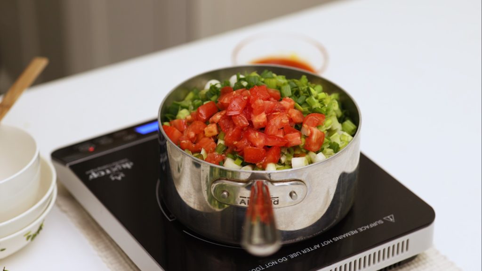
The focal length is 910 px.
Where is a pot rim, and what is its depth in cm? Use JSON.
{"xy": [258, 171], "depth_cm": 85.4}
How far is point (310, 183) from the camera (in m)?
0.88
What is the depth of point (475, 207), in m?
1.05
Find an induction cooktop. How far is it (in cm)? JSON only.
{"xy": [173, 245], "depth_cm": 94.0}
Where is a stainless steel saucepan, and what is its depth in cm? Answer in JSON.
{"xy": [258, 191], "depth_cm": 85.3}
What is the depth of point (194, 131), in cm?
94.0
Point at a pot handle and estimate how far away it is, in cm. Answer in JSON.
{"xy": [260, 223], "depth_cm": 77.3}
